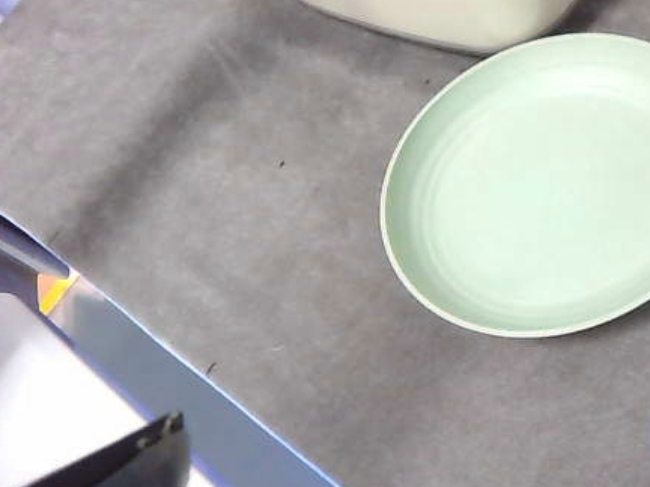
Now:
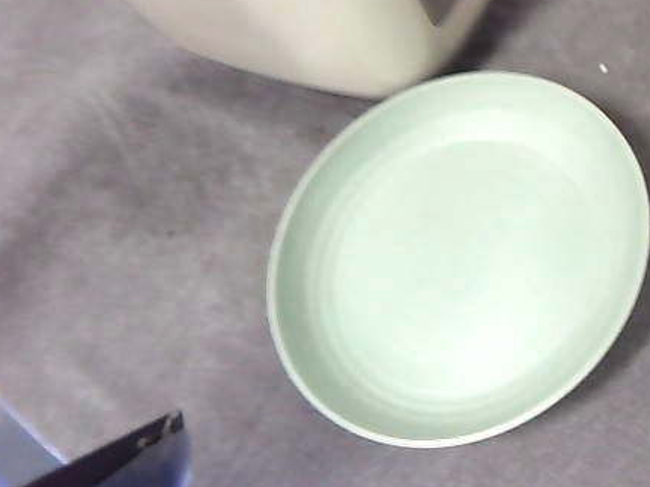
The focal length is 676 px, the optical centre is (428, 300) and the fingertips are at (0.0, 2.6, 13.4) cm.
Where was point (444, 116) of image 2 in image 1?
[548, 71]
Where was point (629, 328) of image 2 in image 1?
out of view
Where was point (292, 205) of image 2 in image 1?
[403, 138]
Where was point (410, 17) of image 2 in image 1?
out of view
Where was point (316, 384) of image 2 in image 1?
[421, 285]
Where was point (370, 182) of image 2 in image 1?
[476, 124]
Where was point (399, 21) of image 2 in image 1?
out of view
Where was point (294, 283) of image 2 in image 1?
[401, 204]
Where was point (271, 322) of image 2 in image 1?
[383, 232]
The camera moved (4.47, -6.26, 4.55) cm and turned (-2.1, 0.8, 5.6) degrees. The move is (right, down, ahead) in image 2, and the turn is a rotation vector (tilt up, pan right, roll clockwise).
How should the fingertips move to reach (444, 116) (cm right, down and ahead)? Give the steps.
Match in image 1: (548, 71)
Lens distortion: small
With the camera's turn undone = (548, 71) rotated by (2.1, -0.8, -5.6) degrees = (515, 33)
Shift in y = 33 - 116 = -83 px
Pixels from centre = 33 - 300 = -267 px
Depth = (focal length * move down - pixels from centre * move ahead) / shift = (676 * (-6.26) - (-267) * 4.55) / (-83) = (-4231.76 - (-1214.85)) / (-83) = -3016.91 / (-83) = 36.3 cm
Right of the camera = (x - centre x) * depth / focal length = (444 - 428) * 36.3 / 676 = 0.9 cm
Down from the camera = (y - centre y) * depth / focal length = (116 - 300) * 36.3 / 676 = -9.9 cm
From the fingertips = (right, down, depth) - fingertips = (0.9, -9.9, 36.3) - (0.0, 2.6, 13.4) = (0.9, -12.5, 22.9) cm
Between the fingers? no
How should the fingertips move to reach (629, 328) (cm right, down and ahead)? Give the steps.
Match in image 1: out of view, so can't triangulate
Depth ≈ 30.7 cm
Right of the camera = (x - centre x) * depth / focal length = (629 - 428) * 30.7 / 676 = 9.1 cm
Down from the camera = (y - centre y) * depth / focal length = (328 - 300) * 30.7 / 676 = 1.3 cm
From the fingertips = (right, down, depth) - fingertips = (9.1, 1.3, 30.7) - (0.0, 2.6, 13.4) = (9.1, -1.3, 17.3) cm
Between the fingers? no
